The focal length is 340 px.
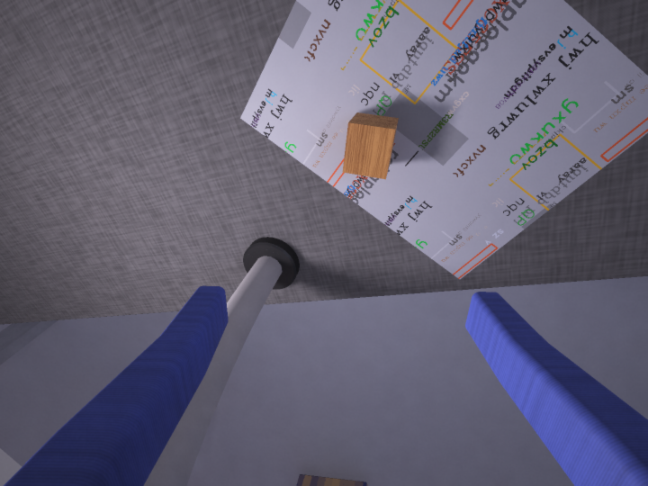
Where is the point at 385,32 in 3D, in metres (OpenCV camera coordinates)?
(0.065, -0.222, 0.359)

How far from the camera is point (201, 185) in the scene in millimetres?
514

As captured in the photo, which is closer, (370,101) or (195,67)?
(370,101)

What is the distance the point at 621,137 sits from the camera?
35.6cm

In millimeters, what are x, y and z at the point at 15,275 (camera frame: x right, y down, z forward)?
(-684, 73, 753)

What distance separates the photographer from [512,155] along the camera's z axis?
389mm

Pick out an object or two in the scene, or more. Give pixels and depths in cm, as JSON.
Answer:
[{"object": "block", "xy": [369, 145], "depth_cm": 36.4}]

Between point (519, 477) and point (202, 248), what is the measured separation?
78.06 inches

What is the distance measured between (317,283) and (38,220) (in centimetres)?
54.7

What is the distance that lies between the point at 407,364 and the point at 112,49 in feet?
4.72

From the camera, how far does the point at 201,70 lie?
0.43m

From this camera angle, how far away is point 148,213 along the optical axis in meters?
0.57

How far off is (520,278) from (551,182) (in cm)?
13.9

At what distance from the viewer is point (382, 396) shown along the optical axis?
1.62 meters

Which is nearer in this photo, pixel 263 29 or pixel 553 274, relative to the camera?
pixel 263 29

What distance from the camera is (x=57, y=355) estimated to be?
7.207 ft

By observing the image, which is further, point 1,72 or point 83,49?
point 1,72

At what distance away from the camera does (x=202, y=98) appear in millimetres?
444
